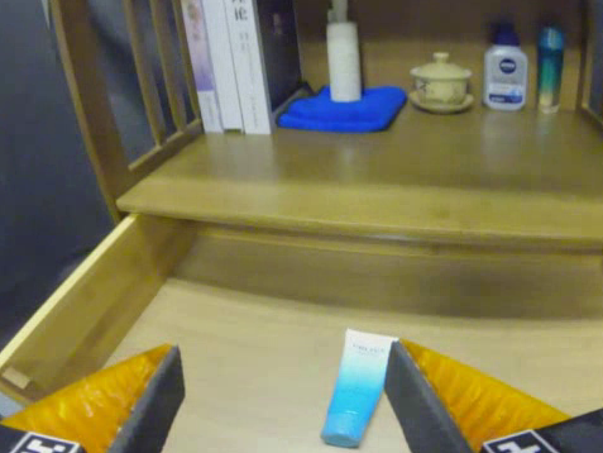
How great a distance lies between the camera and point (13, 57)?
2.796 ft

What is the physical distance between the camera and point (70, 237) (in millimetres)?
1224

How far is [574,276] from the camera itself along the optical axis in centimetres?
35.9

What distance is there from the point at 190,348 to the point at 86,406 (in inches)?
10.59

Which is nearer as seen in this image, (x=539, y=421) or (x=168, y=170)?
(x=539, y=421)

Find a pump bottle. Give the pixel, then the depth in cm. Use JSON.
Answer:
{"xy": [343, 48], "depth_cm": 49.9}

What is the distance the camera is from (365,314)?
37.5 cm

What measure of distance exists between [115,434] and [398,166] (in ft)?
1.154

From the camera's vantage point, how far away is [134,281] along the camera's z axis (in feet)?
1.239

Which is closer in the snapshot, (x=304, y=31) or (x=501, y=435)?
(x=501, y=435)

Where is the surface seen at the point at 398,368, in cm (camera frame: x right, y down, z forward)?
(3.5, 5.9, 13.5)

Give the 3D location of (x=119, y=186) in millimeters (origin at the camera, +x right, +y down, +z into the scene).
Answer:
(-179, -42, 372)

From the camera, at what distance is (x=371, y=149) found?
1.377ft

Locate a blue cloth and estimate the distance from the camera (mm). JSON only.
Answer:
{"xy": [343, 108], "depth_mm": 496}

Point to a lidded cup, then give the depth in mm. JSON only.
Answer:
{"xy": [440, 82], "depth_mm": 459}

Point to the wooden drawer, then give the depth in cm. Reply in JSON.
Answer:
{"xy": [76, 305], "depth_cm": 30.0}

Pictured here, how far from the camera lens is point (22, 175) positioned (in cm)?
102.0

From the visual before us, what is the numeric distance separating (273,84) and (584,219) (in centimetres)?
38.7

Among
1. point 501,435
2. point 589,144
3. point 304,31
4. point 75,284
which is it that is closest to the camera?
point 501,435

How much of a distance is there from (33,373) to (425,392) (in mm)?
287

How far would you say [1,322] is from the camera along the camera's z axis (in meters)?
1.056
